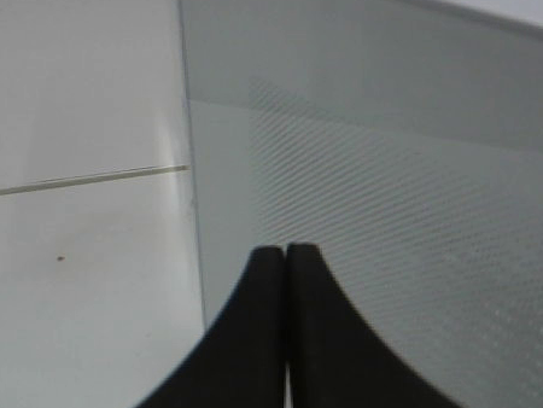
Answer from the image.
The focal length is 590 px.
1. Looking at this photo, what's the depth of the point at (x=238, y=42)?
Approx. 21.3 centimeters.
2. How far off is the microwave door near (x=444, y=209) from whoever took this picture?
Approx. 17.4 centimeters.
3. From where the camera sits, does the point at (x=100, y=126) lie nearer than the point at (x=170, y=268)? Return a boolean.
False
